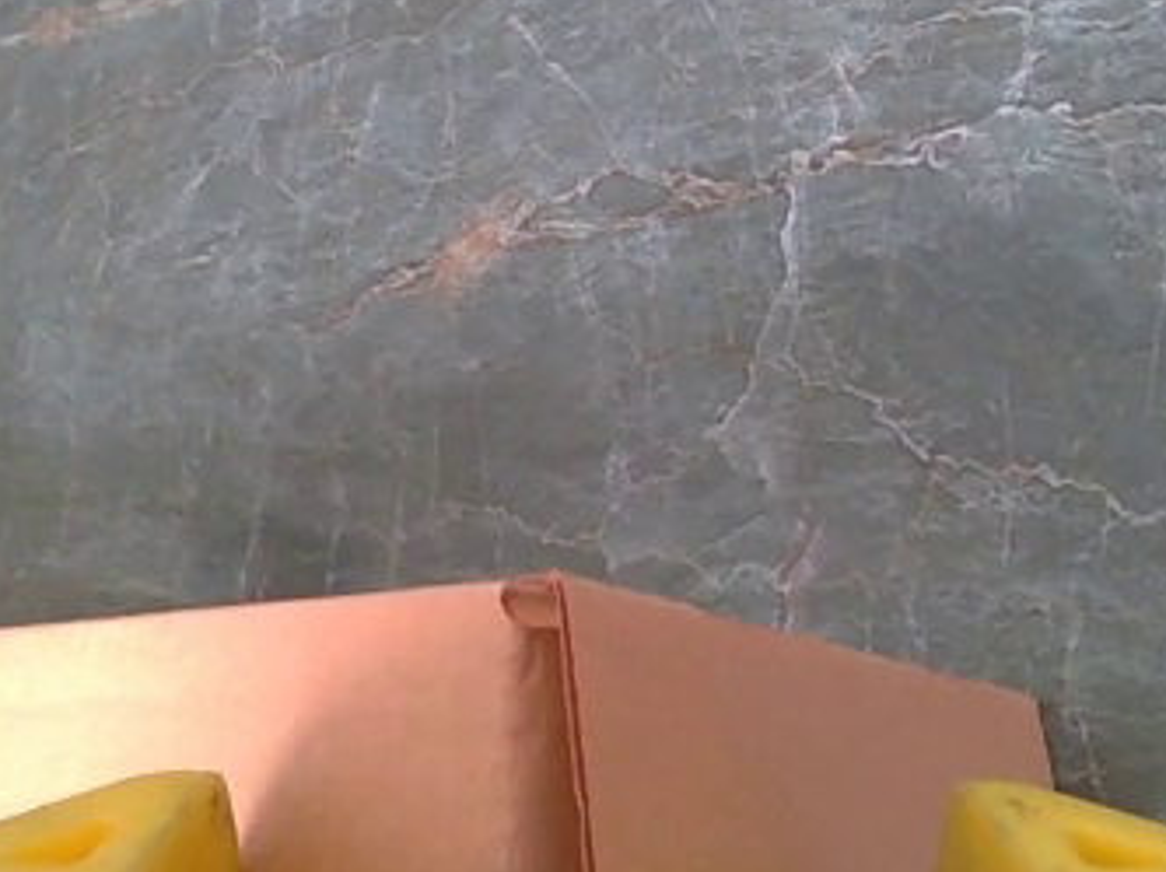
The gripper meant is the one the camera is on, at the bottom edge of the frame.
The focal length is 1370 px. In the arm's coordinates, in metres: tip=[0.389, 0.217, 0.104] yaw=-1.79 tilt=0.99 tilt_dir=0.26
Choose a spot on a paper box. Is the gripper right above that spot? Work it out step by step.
Paper box: at (586, 849)
Spot straight below the gripper: (593, 846)
Gap right in the picture ~ 0.004 m
Gap up in the picture ~ -0.001 m
Picture right, in the arm's axes = (cos(yaw), sin(yaw)) = (cos(-1.79), sin(-1.79)) = (-0.217, -0.976)
Picture up, in the arm's axes = (-sin(yaw), cos(yaw)) = (0.976, -0.217)
Move = gap right * picture right + gap up * picture up = 0.004 * (-0.217, -0.976) + (-0.001) * (0.976, -0.217) = (-0.002, -0.004) m
Goal = tip + move = (0.389, 0.217) + (-0.002, -0.004) = (0.387, 0.213) m
Distance to move = sqrt((-0.002)**2 + (-0.004)**2) = 0.004 m
Lined up (within 0.02 m)? 0.004 < 0.02, so yes
